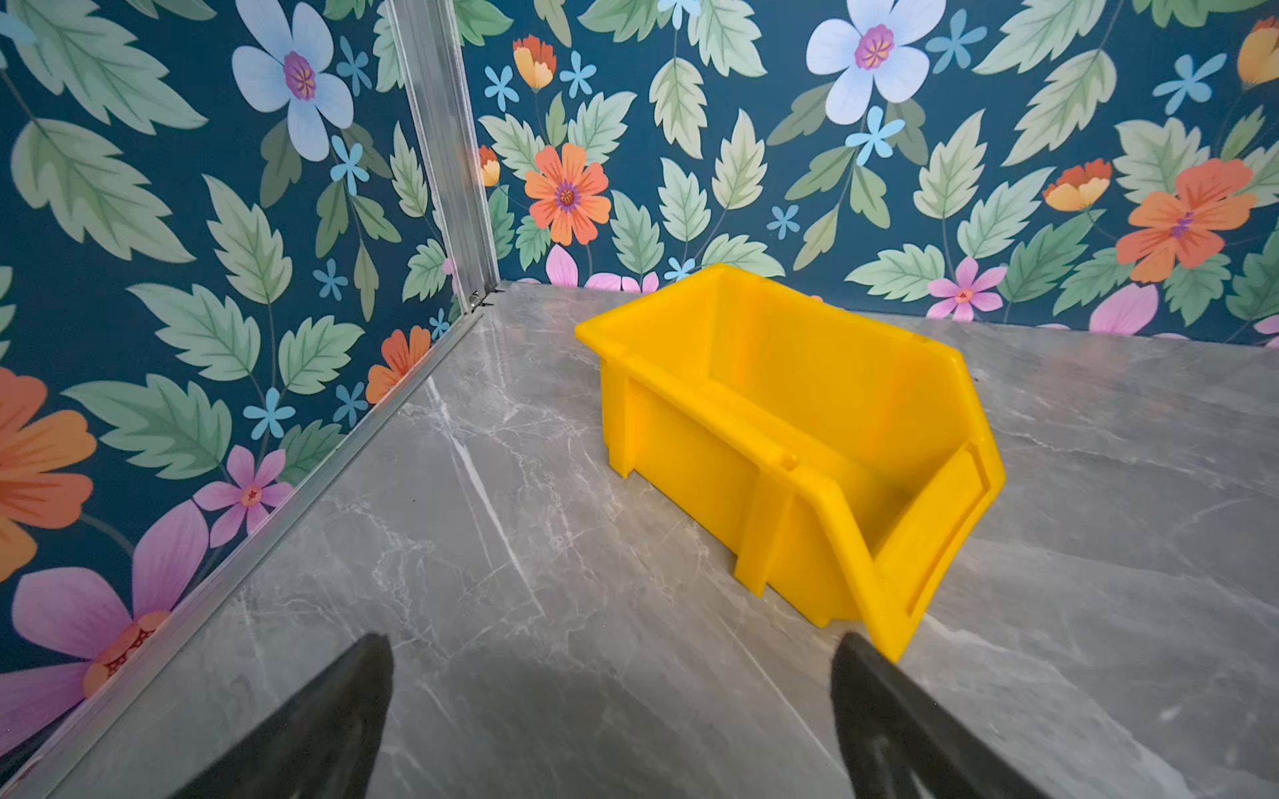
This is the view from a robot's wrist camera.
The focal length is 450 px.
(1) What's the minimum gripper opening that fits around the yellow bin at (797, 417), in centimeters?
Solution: about 13.2 cm
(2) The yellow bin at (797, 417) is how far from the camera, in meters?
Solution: about 0.285 m
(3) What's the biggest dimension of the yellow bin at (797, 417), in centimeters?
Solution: about 19.6 cm
